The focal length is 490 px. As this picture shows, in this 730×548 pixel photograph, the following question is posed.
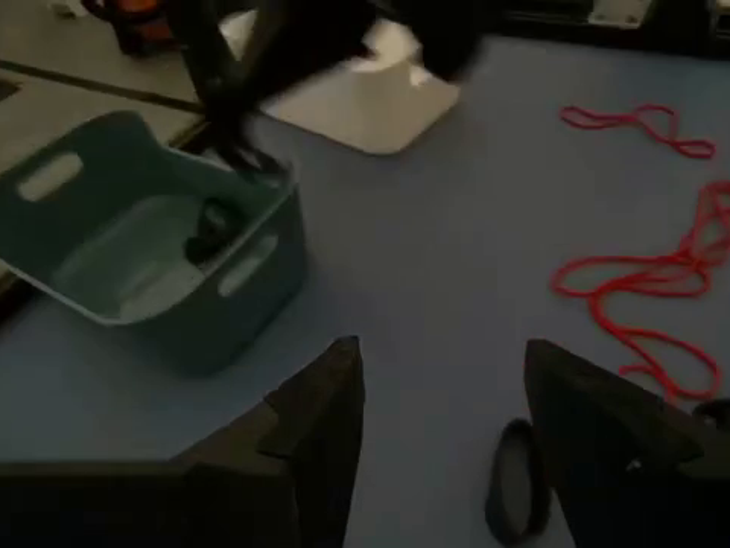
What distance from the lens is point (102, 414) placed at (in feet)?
0.992

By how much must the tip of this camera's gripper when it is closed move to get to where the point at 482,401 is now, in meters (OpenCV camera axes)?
(0.046, 0.049, 0.156)

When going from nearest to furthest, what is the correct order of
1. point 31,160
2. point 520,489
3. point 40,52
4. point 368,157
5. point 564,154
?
point 520,489
point 31,160
point 564,154
point 368,157
point 40,52

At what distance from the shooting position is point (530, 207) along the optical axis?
35.4 cm

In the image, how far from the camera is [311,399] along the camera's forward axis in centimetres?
7.6

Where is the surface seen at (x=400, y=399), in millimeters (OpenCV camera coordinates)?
(20, 70, 274)

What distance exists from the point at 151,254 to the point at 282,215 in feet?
0.507

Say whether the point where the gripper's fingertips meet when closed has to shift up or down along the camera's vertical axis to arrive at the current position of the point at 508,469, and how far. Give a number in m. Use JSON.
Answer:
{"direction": "down", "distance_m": 0.076}

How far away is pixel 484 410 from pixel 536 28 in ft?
1.436

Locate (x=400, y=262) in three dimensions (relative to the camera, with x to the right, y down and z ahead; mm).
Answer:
(25, -8, 340)

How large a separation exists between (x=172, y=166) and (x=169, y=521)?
396 millimetres

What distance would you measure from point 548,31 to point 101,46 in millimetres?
3164

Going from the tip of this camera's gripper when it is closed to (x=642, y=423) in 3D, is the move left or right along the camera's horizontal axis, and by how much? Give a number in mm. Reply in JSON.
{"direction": "right", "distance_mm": 20}

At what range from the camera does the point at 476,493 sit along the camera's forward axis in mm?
234

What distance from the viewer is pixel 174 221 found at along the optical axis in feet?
1.334

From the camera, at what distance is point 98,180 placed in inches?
15.41

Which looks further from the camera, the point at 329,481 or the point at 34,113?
the point at 34,113

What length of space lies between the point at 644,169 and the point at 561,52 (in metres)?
0.198

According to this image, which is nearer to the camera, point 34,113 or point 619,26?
point 619,26

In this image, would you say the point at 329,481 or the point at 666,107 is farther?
the point at 666,107

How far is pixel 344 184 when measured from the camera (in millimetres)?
407

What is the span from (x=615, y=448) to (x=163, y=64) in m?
3.028

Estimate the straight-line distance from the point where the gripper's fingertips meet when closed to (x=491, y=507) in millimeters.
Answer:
151

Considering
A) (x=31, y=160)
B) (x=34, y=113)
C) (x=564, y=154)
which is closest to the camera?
(x=31, y=160)

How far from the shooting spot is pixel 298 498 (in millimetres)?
62

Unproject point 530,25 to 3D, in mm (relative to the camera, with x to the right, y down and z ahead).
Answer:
(178, -267, 515)

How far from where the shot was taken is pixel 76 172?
0.380 meters
